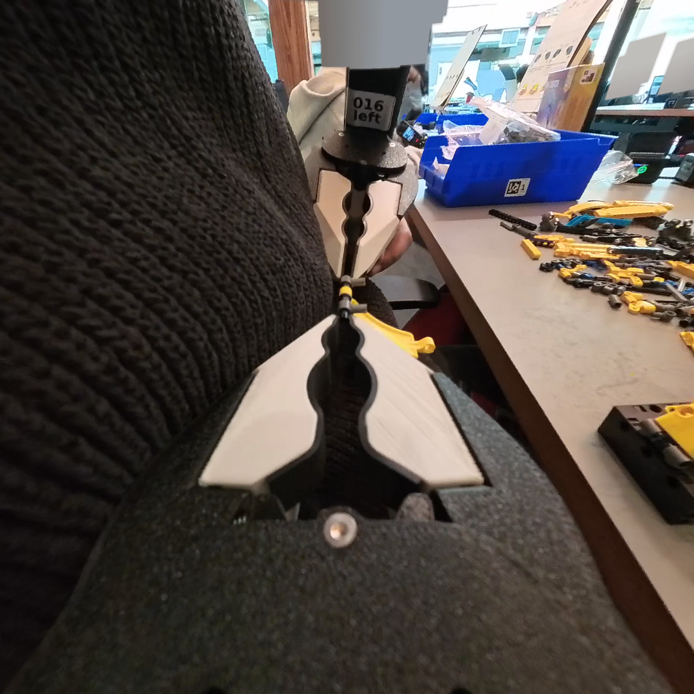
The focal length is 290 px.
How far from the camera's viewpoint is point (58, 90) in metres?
0.064

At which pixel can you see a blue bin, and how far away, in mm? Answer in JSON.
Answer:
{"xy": [526, 169], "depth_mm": 533}

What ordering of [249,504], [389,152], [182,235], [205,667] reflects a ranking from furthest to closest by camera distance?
[389,152], [182,235], [249,504], [205,667]

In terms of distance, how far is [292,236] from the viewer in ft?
0.427

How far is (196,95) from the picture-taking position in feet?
0.307

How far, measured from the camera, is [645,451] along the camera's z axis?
157mm

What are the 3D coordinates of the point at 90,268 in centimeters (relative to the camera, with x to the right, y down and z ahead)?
(-5.5, -1.7, 6.2)

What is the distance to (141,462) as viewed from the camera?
0.235 feet

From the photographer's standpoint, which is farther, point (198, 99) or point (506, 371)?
point (506, 371)

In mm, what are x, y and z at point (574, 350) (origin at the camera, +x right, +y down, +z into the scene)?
(192, 3, 246)

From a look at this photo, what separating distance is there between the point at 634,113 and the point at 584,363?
118.04 inches

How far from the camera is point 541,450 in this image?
0.199 metres

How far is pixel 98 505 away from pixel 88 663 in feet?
0.108

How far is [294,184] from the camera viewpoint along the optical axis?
153mm

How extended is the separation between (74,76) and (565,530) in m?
0.142

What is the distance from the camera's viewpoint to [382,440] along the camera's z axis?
0.074 meters

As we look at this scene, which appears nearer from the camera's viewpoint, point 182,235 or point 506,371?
point 182,235

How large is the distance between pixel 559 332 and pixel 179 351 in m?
0.304
